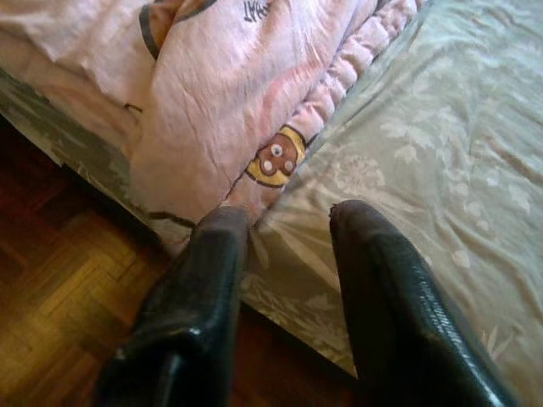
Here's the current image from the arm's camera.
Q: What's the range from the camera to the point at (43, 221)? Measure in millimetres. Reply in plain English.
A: In this image, the depth of the point at (43, 221) is roughly 769 millimetres.
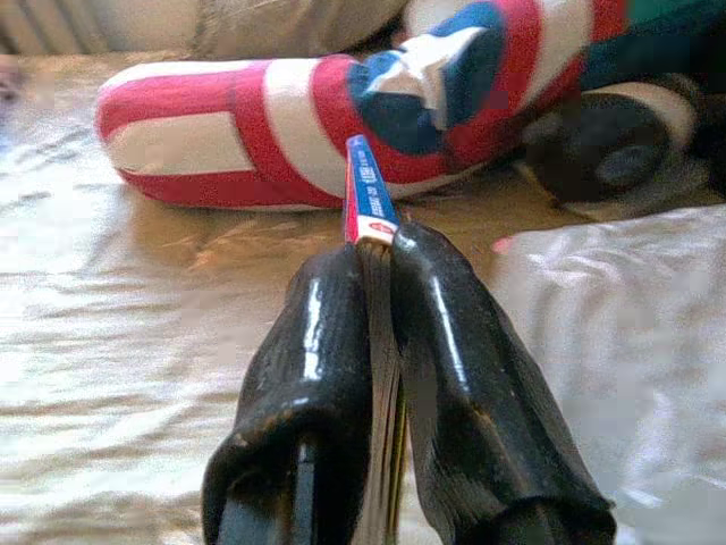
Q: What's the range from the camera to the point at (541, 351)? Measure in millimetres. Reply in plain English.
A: In this image, the depth of the point at (541, 351) is roughly 437 millimetres.
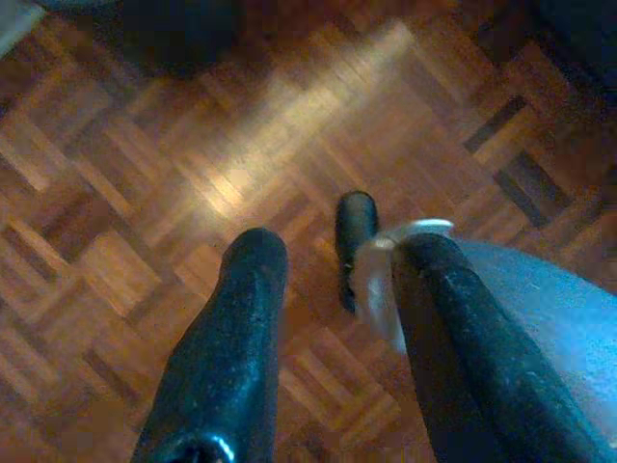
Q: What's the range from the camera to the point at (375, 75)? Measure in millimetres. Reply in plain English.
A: In this image, the depth of the point at (375, 75) is roughly 640 millimetres.
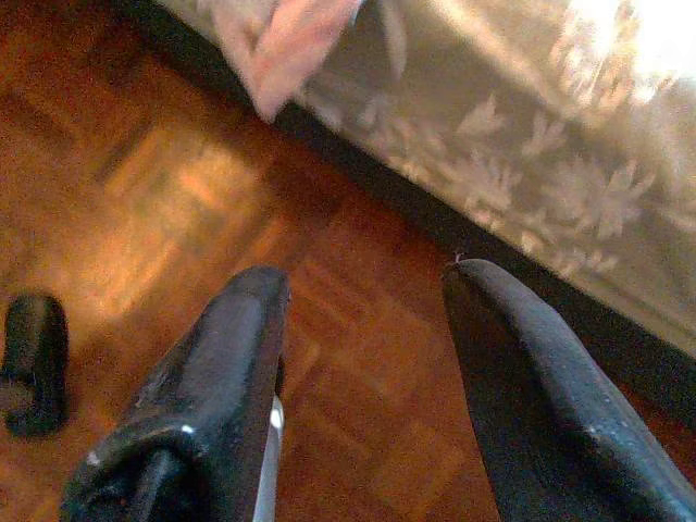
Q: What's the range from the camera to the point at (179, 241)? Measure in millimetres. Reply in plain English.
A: In this image, the depth of the point at (179, 241) is roughly 660 millimetres.
